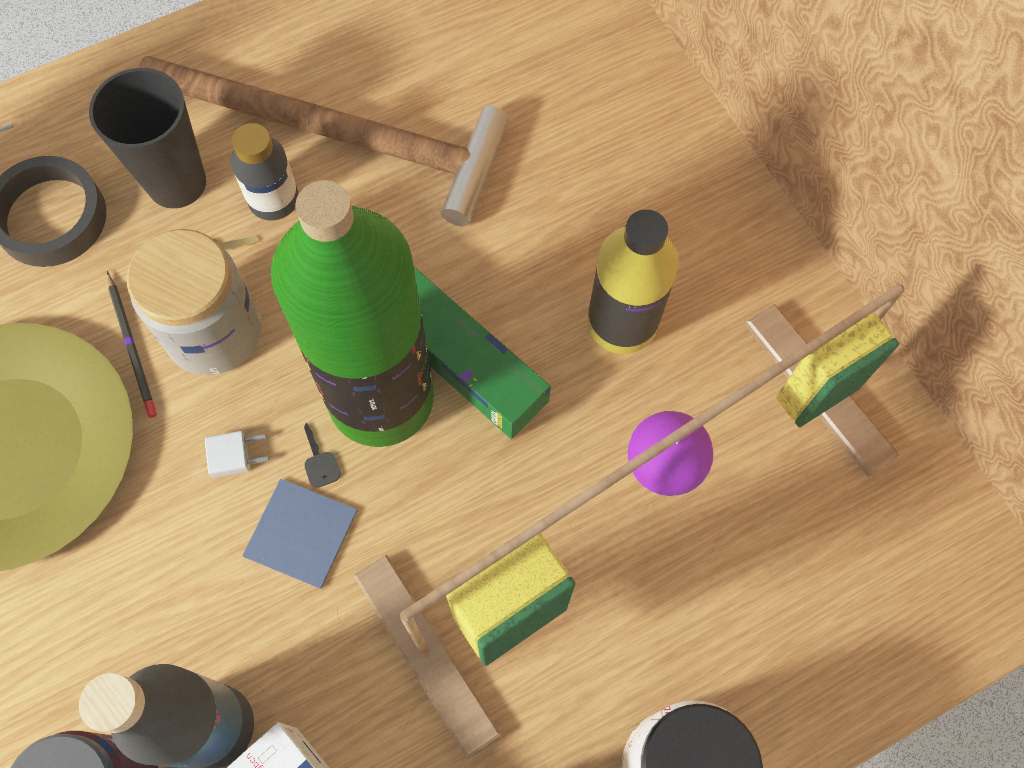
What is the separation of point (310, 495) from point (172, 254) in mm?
213

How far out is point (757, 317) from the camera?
905mm

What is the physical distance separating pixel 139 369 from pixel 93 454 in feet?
0.257

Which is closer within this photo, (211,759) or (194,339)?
(211,759)

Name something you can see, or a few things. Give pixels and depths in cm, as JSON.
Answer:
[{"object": "jar", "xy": [194, 301], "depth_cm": 79.5}, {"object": "pencil", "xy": [131, 348], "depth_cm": 89.4}]

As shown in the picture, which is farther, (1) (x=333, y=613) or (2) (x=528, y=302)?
(2) (x=528, y=302)

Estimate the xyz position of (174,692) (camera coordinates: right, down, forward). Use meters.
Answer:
(-0.201, 0.184, 0.645)

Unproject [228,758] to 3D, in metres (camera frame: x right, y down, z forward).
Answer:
(-0.201, 0.265, 0.766)

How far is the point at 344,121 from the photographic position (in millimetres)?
953

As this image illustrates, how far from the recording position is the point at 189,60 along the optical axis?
1004mm

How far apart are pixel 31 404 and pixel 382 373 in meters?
0.338

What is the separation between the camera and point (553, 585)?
0.657 metres

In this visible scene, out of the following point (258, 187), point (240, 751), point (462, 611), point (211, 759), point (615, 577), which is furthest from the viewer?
point (258, 187)

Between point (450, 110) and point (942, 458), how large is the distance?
0.522 meters

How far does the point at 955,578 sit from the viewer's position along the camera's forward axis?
842 mm

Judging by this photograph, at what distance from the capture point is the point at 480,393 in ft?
2.790

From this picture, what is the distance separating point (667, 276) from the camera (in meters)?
0.798

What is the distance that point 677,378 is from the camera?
898mm
